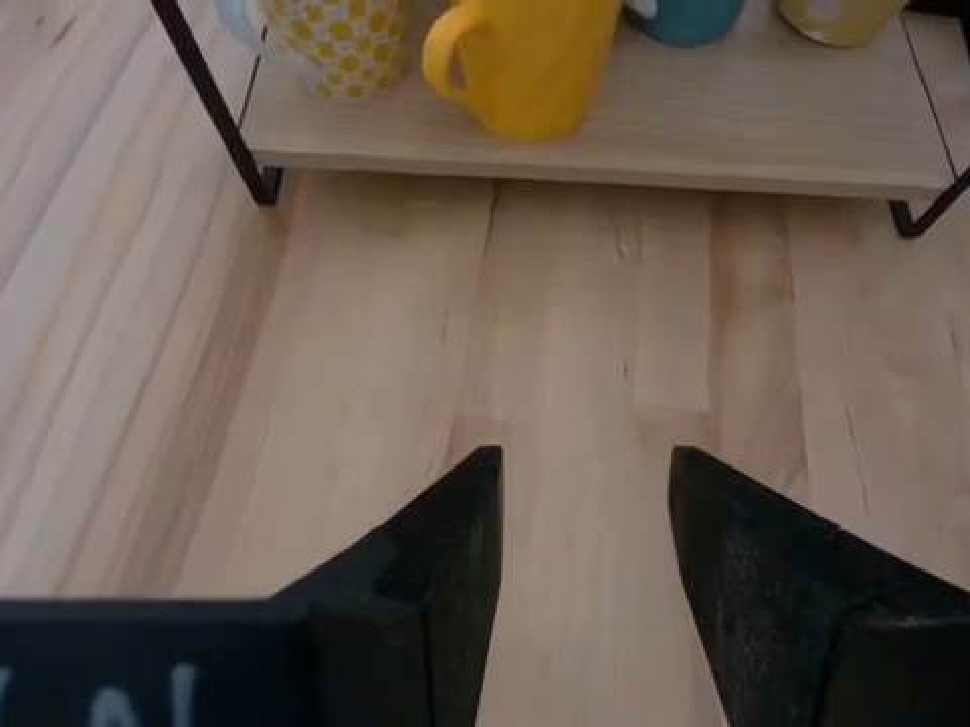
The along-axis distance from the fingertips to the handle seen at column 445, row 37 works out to 22 cm.
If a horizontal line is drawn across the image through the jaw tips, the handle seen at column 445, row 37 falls above it.
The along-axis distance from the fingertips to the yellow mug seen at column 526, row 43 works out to 24 cm.
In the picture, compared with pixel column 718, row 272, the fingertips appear lower.
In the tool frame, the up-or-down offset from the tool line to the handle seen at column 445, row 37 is 9 cm up.
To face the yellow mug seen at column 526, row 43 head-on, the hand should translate 2 cm left and 9 cm up.
